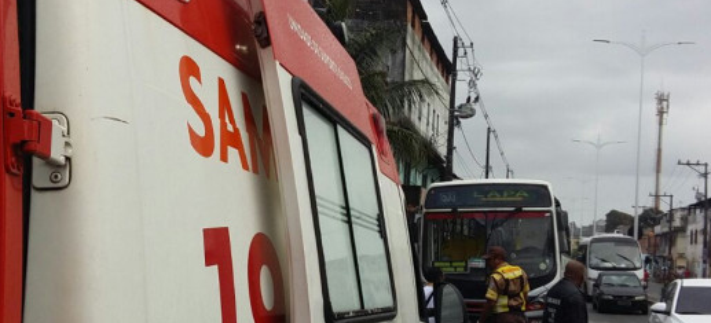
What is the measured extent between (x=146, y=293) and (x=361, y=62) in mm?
17616

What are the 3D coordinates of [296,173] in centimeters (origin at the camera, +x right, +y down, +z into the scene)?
(-16, 3, 275)

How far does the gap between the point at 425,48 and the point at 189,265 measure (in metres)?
48.9

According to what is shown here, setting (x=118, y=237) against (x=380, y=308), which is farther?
(x=380, y=308)

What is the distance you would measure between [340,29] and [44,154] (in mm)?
2898

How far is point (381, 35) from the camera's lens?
63.5 feet

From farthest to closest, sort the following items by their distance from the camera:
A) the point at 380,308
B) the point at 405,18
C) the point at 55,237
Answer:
the point at 405,18
the point at 380,308
the point at 55,237

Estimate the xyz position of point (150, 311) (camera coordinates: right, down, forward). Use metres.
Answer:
(-0.40, 0.29, 1.97)

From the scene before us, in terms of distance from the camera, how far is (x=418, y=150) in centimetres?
2053

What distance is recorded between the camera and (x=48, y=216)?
1788 millimetres

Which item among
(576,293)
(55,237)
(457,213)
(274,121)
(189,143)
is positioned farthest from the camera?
(457,213)

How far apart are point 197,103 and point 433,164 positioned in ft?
121

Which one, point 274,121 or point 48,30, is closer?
point 48,30

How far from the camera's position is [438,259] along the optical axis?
19.4 metres

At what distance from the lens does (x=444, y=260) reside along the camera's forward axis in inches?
765

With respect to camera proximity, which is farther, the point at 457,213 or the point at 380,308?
the point at 457,213

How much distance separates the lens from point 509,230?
1955 centimetres

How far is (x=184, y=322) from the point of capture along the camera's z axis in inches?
84.3

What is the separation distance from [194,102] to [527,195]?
58.1ft

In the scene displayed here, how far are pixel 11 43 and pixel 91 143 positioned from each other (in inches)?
9.0

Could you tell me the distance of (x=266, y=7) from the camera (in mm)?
2735

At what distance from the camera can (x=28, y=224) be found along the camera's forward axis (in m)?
1.80

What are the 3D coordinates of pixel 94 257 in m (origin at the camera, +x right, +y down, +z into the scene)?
(-0.47, 0.17, 1.79)
